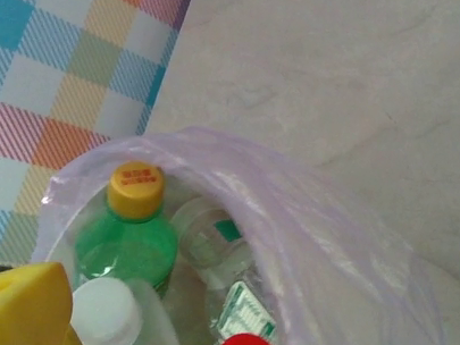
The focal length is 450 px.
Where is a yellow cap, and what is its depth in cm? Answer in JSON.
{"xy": [135, 191], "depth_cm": 23.8}
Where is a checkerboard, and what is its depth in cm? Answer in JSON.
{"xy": [42, 28], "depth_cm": 78.1}
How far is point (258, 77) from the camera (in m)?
0.687
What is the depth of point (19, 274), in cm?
8.3
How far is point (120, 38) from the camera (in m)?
0.883
